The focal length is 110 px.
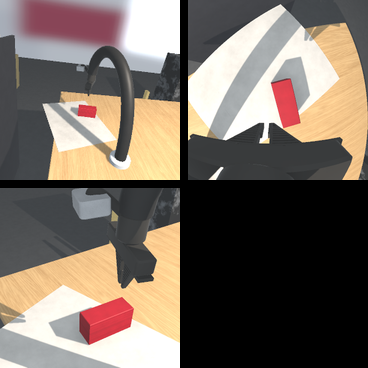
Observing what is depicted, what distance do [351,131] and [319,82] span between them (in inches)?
10.06

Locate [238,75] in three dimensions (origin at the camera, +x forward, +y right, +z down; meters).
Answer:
(0.276, -0.107, -0.039)

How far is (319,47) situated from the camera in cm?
29.0

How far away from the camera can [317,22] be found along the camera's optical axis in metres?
1.07

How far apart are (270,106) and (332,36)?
0.30m

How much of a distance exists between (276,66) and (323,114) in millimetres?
206

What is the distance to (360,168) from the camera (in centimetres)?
39.0

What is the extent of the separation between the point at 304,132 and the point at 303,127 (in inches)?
0.79

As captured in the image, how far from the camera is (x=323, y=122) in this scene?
0.32 metres

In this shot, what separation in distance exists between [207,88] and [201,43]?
0.60 meters

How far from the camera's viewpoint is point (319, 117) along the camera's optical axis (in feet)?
1.03

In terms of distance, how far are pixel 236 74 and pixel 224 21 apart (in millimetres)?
502

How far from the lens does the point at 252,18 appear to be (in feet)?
2.02

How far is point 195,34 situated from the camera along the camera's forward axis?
18.48 inches

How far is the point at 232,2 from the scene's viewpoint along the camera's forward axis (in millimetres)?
381

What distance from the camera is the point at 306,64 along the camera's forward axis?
29.1 centimetres

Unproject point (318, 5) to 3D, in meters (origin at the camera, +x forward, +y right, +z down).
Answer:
(1.051, 0.551, -1.108)

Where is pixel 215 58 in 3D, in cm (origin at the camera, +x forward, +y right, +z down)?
(26.3, -17.9, -9.2)
